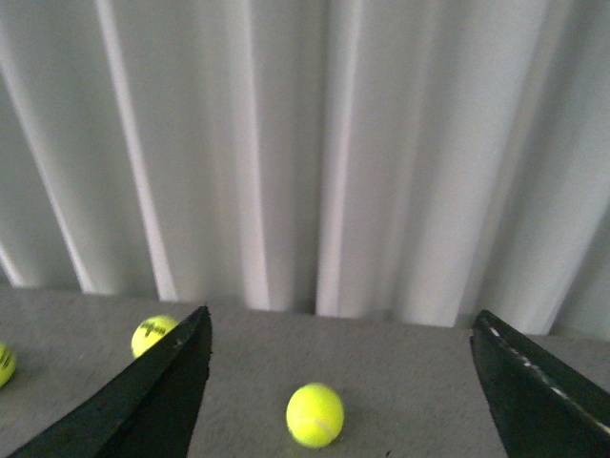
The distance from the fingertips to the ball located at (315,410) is 37 cm.
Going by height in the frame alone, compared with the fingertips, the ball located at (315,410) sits lower.
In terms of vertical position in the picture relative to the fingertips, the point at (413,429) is further down.
